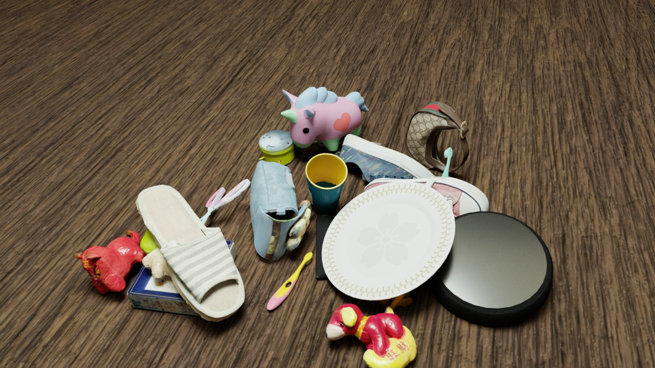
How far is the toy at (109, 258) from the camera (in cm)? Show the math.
Opposite edges: (75, 257), (137, 232)
Physical size across the line of sight ≈ 11.9 cm
Size in the image = √((137 − 75)² + (257 − 232)²) = 67 px
Focal length ≈ 470 px
Depth = focal length × physical size / size in the image = 470 × 11.9 / 67 = 83.5 cm
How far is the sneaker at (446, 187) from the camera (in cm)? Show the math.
Opposite edges: (376, 179), (488, 210)
Physical size across the line of sight ≈ 22.1 cm
Size in the image = √((488 − 376)² + (210 − 179)²) = 116 px
Depth = focal length × physical size / size in the image = 470 × 22.1 / 116 = 89.5 cm
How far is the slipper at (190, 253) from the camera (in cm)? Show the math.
Opposite edges: (136, 204), (244, 301)
Physical size across the line of sight ≈ 24.4 cm
Size in the image = √((244 − 136)² + (301 − 204)²) = 145 px
Depth = focal length × physical size / size in the image = 470 × 24.4 / 145 = 79.1 cm
